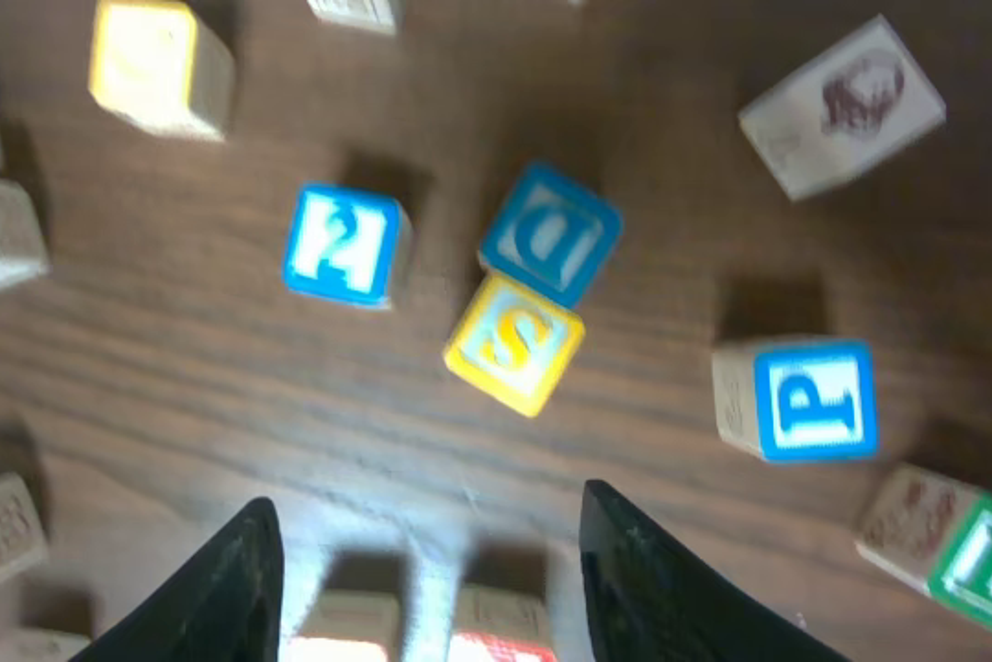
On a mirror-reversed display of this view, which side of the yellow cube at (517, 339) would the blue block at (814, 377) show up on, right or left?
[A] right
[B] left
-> B
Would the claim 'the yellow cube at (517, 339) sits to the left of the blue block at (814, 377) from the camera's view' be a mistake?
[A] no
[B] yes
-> A
